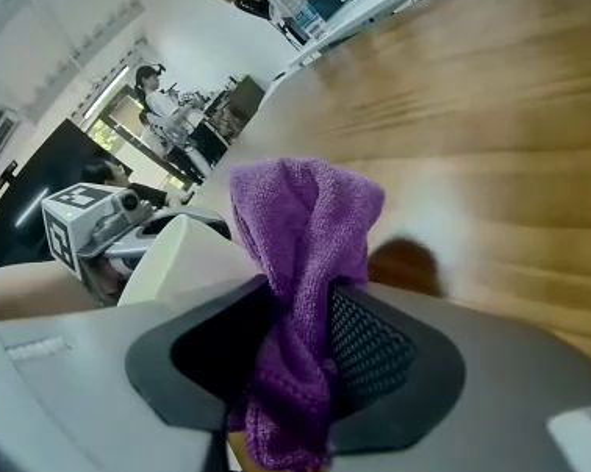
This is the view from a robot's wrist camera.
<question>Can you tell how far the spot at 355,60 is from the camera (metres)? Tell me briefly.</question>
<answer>From the lens, the spot at 355,60 is about 0.321m away.</answer>
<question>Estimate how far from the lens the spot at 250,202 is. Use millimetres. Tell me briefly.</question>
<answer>The z-distance from the camera to the spot at 250,202 is 97mm.</answer>
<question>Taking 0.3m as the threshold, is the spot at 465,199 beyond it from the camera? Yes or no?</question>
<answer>No.</answer>
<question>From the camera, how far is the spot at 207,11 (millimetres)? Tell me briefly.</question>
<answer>The camera is separated from the spot at 207,11 by 1972mm.</answer>
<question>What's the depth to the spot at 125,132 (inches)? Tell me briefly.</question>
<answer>The range from the camera to the spot at 125,132 is 156.8in.</answer>
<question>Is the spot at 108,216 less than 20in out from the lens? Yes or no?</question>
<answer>Yes.</answer>
